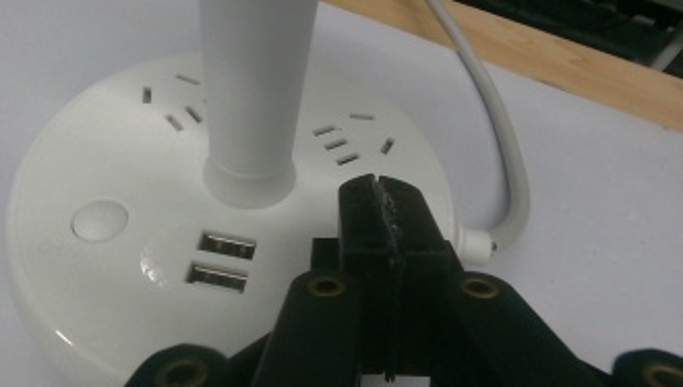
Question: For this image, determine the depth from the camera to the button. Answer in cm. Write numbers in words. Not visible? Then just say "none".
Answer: ten centimetres

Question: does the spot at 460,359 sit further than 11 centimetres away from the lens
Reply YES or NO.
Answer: NO

